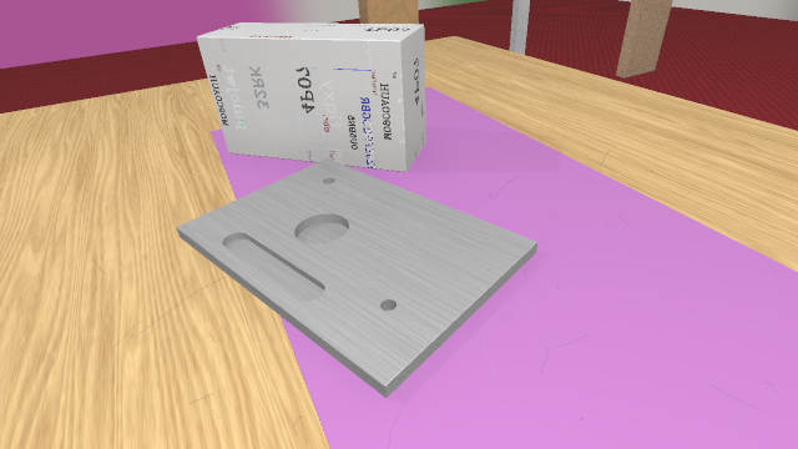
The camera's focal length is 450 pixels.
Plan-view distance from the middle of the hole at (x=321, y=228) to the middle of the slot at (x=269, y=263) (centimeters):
4.1 centimeters
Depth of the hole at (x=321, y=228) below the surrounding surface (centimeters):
0.7 centimeters
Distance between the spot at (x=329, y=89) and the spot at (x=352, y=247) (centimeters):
13.8 centimeters
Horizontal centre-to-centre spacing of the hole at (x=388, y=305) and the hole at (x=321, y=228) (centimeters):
8.2 centimeters
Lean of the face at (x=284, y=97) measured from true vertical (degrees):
0 degrees
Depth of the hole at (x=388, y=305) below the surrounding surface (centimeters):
0.7 centimeters
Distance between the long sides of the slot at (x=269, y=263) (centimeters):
1.5 centimeters
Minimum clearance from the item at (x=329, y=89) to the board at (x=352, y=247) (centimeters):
0.5 centimeters
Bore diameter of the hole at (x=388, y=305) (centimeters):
0.8 centimeters
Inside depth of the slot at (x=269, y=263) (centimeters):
0.4 centimeters
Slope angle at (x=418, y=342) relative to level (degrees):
1 degree
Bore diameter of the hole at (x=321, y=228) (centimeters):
3.3 centimeters
